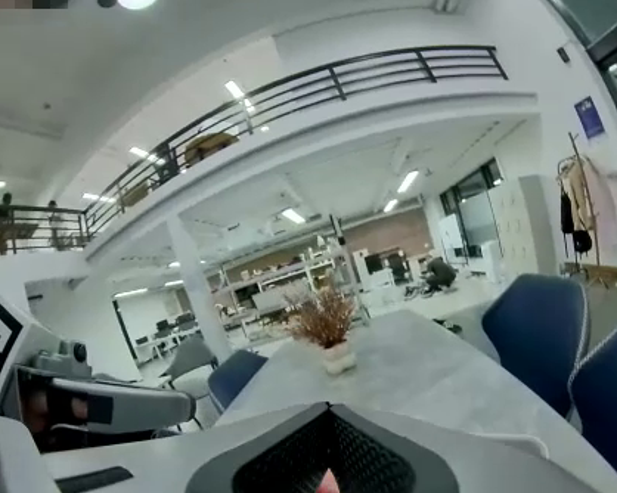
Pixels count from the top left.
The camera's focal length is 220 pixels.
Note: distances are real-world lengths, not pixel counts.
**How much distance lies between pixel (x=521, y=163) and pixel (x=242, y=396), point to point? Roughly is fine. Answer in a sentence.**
I'd say 4.6 m.

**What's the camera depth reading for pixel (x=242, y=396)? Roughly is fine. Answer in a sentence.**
Its depth is about 0.6 m.

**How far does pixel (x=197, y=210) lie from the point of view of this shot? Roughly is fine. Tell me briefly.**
Around 3.2 m.

